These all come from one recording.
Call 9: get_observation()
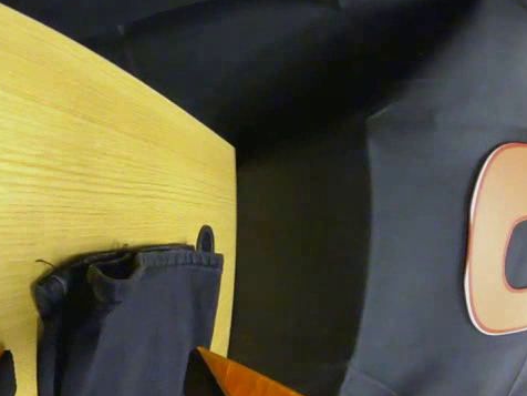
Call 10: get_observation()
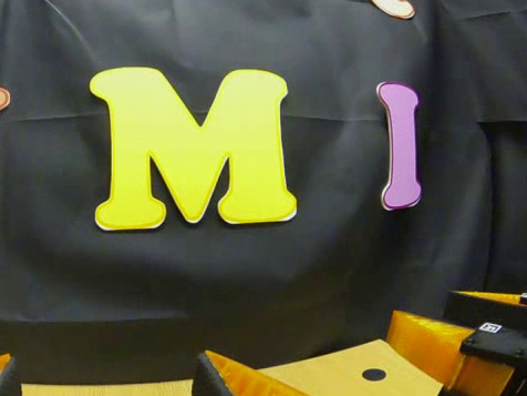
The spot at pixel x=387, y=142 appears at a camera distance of 78 centimetres.
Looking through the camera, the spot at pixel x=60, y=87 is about 49 centimetres away.
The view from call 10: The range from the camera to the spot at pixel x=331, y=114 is 72 centimetres.
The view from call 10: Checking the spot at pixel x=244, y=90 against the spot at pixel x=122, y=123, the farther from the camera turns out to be the spot at pixel x=244, y=90.
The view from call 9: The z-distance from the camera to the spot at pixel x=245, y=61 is 53 centimetres.
